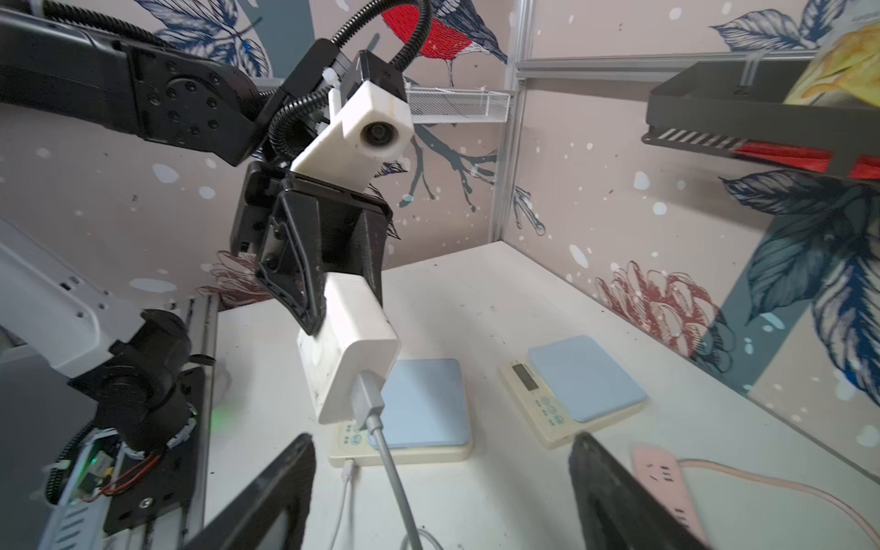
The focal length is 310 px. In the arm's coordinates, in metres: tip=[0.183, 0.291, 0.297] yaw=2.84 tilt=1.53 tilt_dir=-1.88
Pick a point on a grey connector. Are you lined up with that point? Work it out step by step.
Grey connector: at (368, 404)
Spot straight below the gripper: below the image
Gap right in the image ≈ -0.032 m
Gap up in the image ≈ 0.036 m
Image right, in the arm's axes = (cos(yaw), sin(yaw)) = (cos(2.84), sin(2.84)) = (-0.955, 0.297)
Image up, in the arm's axes = (-sin(yaw), cos(yaw)) = (-0.297, -0.955)
Move = gap right × image right + gap up × image up = -0.032 × (-0.955, 0.297) + 0.036 × (-0.297, -0.955) = (0.020, -0.044) m
New position = tip + move = (0.183, 0.291) + (0.020, -0.044) = (0.203, 0.247) m
Distance to move = √(0.020² + (-0.044)²) = 0.048 m
Lined up (within 0.02 m)? 0.048 ≥ 0.02, so no
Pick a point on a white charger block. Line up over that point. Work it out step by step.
White charger block: at (355, 342)
Spot straight below the gripper: below the image
Gap right in the image ≈ -0.039 m
Gap up in the image ≈ 0.050 m
Image right, in the arm's axes = (cos(yaw), sin(yaw)) = (cos(2.84), sin(2.84)) = (-0.955, 0.297)
Image up, in the arm's axes = (-sin(yaw), cos(yaw)) = (-0.297, -0.955)
Move = gap right × image right + gap up × image up = -0.039 × (-0.955, 0.297) + 0.050 × (-0.297, -0.955) = (0.022, -0.059) m
New position = tip + move = (0.183, 0.291) + (0.022, -0.059) = (0.205, 0.232) m
Distance to move = √(0.022² + (-0.059)²) = 0.063 m
Lined up already (within 0.02 m)? 0.063 ≥ 0.02, so no
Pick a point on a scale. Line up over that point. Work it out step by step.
Scale: at (573, 392)
Spot straight below the gripper: below the image
Gap right in the image ≈ 0.199 m
Gap up in the image ≈ 0.245 m
Image right, in the arm's axes = (cos(yaw), sin(yaw)) = (cos(2.84), sin(2.84)) = (-0.955, 0.297)
Image up, in the arm's axes = (-sin(yaw), cos(yaw)) = (-0.297, -0.955)
Move = gap right × image right + gap up × image up = 0.199 × (-0.955, 0.297) + 0.245 × (-0.297, -0.955) = (-0.263, -0.175) m
New position = tip + move = (0.183, 0.291) + (-0.263, -0.175) = (-0.080, 0.116) m
Distance to move = √((-0.263)² + (-0.175)²) = 0.316 m
Lined up already (within 0.02 m)? 0.316 ≥ 0.02, so no
